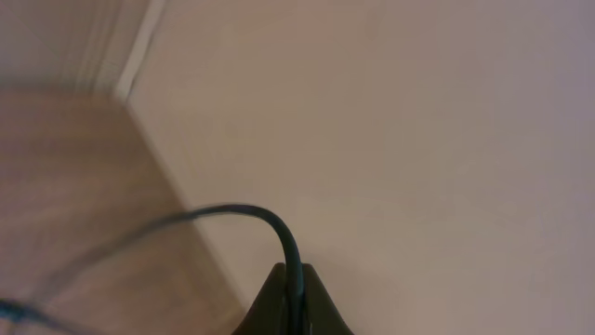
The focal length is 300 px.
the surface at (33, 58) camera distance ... 38.3 cm
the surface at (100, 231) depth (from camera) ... 34.7 cm
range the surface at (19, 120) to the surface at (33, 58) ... 8.3 cm
